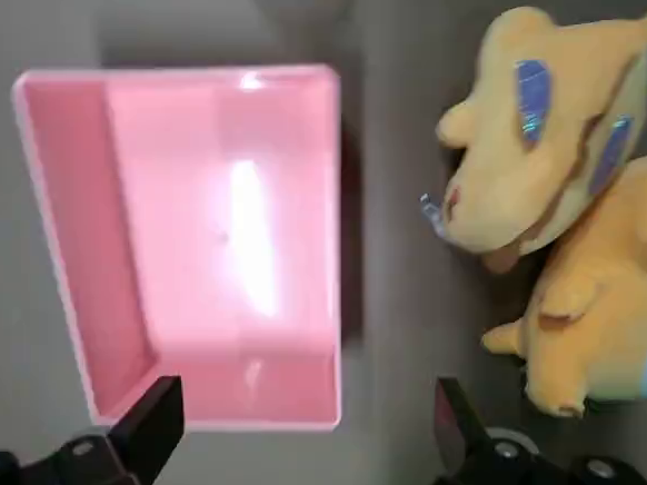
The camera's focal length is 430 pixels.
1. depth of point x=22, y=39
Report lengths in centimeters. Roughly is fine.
41 cm from the camera.
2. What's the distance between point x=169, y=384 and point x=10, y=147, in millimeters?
Somewhere around 437 mm.
